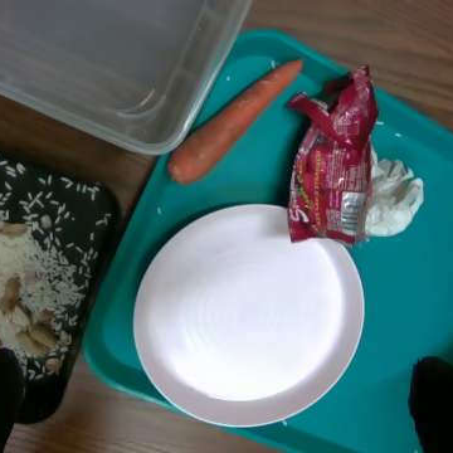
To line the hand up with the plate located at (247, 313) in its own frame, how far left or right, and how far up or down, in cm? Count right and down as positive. (2.5, 14.0)
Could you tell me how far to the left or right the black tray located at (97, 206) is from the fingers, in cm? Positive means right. -9.1
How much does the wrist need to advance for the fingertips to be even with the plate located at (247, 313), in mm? 201
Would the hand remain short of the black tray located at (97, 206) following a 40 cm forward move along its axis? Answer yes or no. no
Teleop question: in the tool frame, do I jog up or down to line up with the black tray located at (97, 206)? down
